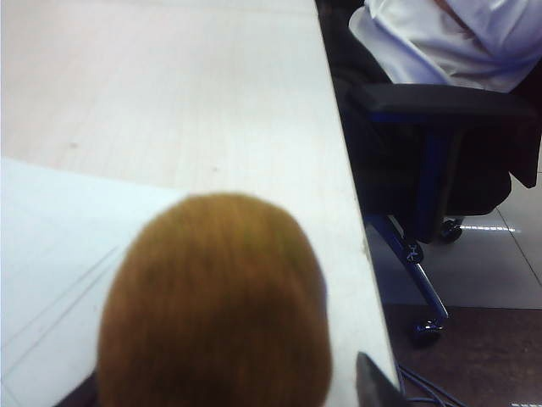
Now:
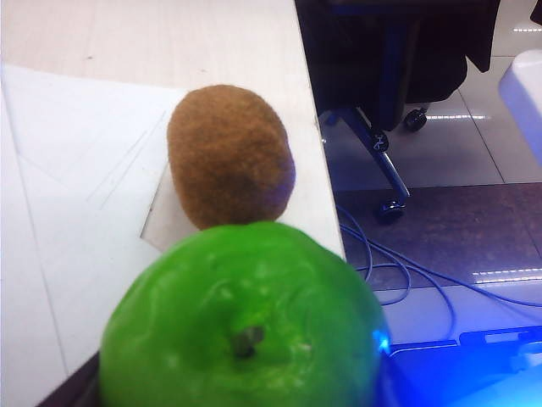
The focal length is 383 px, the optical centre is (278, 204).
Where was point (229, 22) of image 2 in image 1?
[256, 116]
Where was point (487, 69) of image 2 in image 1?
[533, 184]
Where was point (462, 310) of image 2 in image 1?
out of view
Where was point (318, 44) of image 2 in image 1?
[351, 149]
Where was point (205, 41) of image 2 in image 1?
[223, 134]
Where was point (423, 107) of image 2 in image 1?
[458, 218]
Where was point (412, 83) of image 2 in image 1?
[451, 194]
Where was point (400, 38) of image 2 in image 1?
[440, 148]
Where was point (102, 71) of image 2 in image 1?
[83, 162]
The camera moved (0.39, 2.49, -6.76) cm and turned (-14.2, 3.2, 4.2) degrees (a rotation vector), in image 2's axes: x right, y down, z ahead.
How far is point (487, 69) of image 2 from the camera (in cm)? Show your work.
Match in image 1: (533, 184)
Lens distortion: small
Without the rotation = (533, 184) rotated by (14.2, -3.2, -4.2) degrees = (509, 69)
Parallax in x = 509 − 487 = 22 px
Pixels from centre = 509 − 278 = 231 px
Depth = (focal length × move right − pixels from centre × move ahead) / parallax = (383 × 0.39 − 231 × (-6.76)) / 22 = (149.37 − (-1561.56)) / 22 = 1710.93 / 22 = 77.8 cm
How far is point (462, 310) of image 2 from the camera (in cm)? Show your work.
Match in image 1: out of view, so can't triangulate
Depth ≈ 94.0 cm
